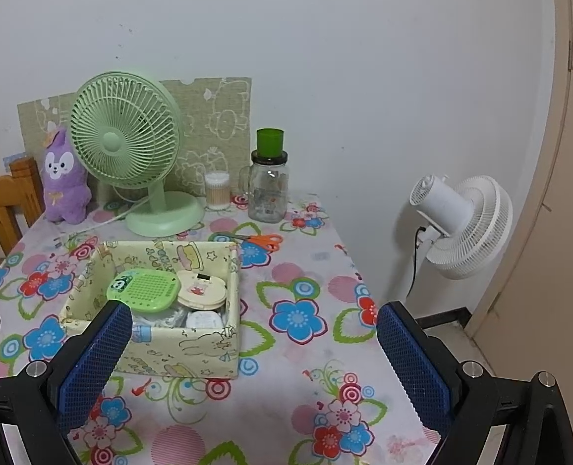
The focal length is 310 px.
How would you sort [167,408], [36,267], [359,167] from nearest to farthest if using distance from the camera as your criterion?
[167,408] < [36,267] < [359,167]

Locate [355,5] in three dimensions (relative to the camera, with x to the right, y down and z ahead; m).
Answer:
(0.172, -0.508, 0.539)

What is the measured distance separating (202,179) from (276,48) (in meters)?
0.353

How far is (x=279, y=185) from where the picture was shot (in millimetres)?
598

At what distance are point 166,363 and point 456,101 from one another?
0.902m

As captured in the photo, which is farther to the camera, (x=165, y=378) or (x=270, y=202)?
(x=270, y=202)

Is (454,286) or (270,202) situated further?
(454,286)

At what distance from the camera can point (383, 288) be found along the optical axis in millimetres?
1042

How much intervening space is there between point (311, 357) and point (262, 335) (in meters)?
0.073

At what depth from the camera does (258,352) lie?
14.48 inches

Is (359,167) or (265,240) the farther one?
(359,167)

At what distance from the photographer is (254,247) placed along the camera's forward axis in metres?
0.558

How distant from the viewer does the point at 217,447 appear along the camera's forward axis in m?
0.254

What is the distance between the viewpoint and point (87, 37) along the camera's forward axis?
46.0 centimetres

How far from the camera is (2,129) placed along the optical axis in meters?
0.497

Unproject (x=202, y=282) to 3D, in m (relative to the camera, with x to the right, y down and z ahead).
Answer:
(-0.110, 0.067, 0.392)

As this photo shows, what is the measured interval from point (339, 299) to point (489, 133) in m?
0.777

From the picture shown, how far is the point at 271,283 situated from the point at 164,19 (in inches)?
22.57

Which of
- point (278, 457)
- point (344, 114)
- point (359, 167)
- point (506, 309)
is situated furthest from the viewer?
point (506, 309)

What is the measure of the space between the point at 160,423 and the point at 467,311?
1.467 m

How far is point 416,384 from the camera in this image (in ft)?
0.267

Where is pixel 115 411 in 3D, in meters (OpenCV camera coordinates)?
(-0.187, 0.210, 0.265)

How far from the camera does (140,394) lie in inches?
11.42
